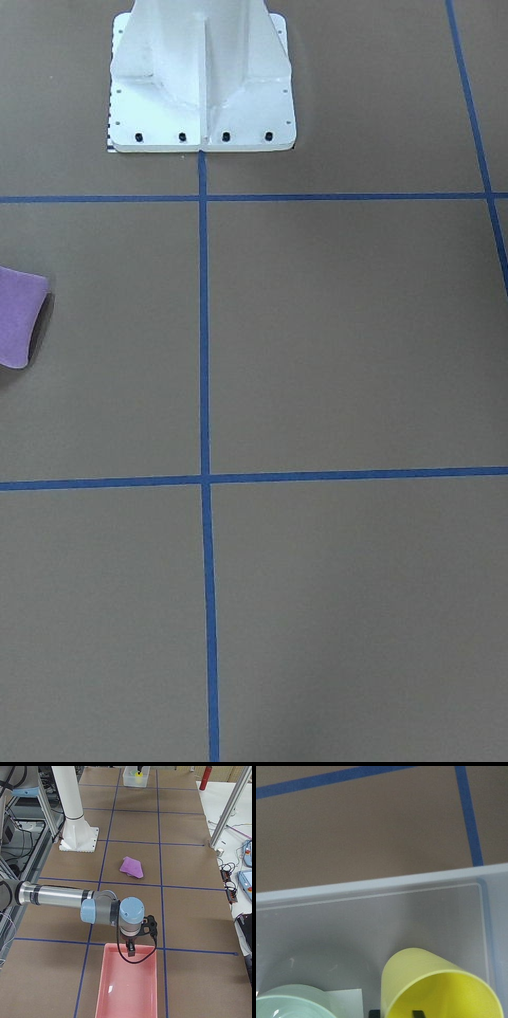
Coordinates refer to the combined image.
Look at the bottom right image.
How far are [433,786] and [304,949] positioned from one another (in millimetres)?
191

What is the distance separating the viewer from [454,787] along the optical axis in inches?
8.86

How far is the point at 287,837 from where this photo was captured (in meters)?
0.22

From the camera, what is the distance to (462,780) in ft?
0.74

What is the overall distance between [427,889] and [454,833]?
0.189 ft

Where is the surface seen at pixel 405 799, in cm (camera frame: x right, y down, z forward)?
(2.2, -8.4, 22.3)

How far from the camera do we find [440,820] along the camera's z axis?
0.23 m

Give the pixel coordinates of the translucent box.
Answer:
(368, 889)

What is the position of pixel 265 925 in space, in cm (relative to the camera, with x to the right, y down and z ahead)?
(-10.8, 3.0, 22.3)

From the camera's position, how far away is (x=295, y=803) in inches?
8.61

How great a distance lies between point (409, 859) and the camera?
227 millimetres

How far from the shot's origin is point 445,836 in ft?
0.74

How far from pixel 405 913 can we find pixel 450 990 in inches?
2.99

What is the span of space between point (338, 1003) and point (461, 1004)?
0.11 meters

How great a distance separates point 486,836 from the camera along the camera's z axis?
22.9 centimetres

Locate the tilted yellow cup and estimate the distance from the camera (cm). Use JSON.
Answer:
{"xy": [442, 986], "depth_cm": 21.5}

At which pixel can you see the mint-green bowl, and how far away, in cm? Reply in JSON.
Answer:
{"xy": [279, 1004], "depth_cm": 22.8}
